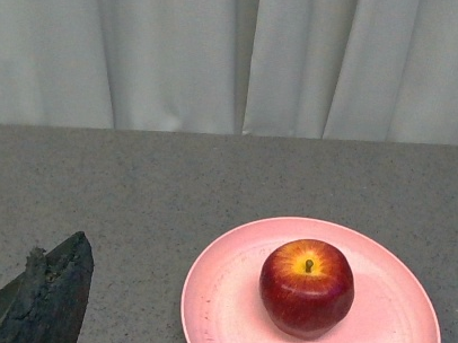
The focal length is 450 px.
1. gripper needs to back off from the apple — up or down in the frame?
Up
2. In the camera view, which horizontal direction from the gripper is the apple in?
Right
